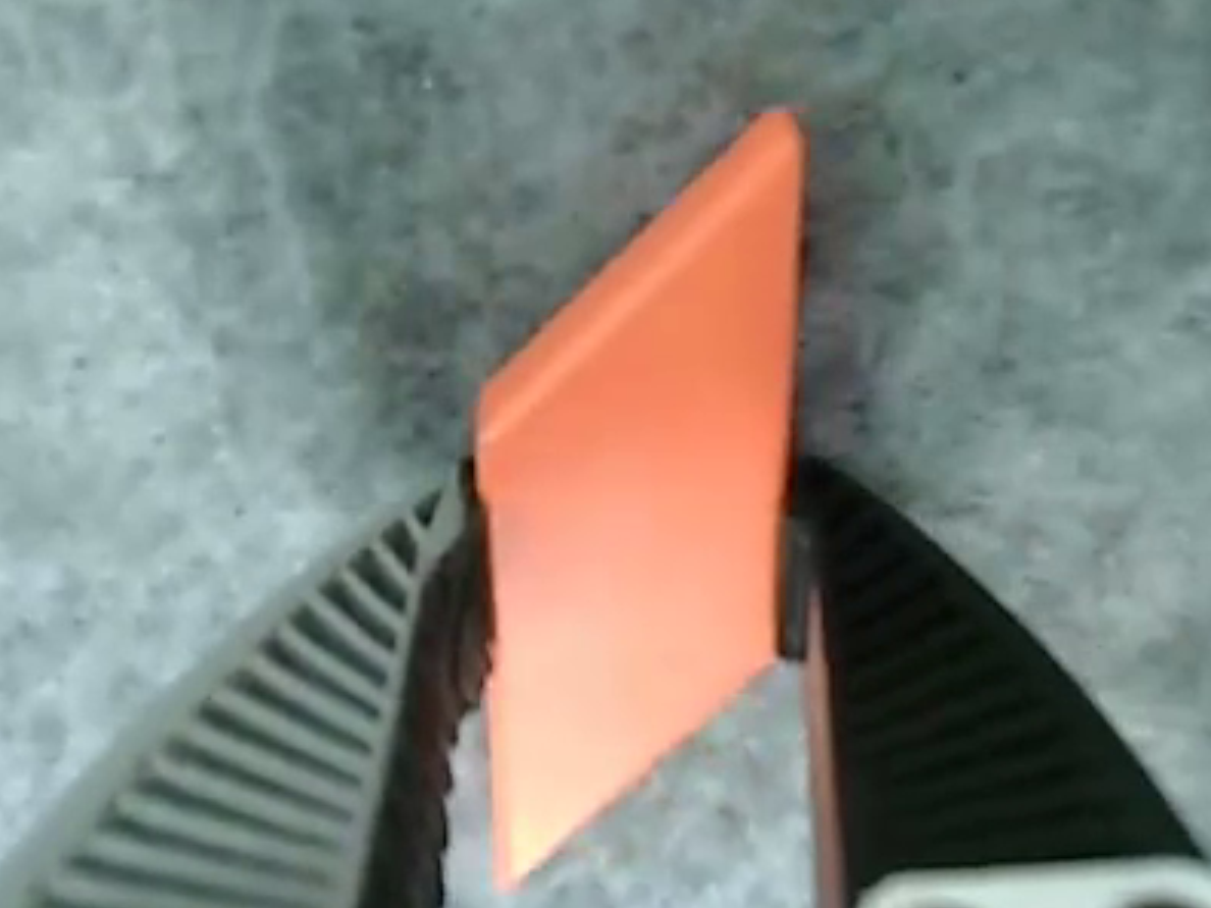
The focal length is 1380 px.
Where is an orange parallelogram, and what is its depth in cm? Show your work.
Location: (634, 429)
Edge pixels: (480, 487), (785, 508)
Span in pixels = √((785 − 480)² + (508 − 487)²) = 306 px
Actual span ≈ 2.5 cm
Depth = focal length × actual span / span in pixels = 1380 × 2.5 / 306 = 11.3 cm
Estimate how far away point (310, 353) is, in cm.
11.4
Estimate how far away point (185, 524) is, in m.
0.120
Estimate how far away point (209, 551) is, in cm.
12.1
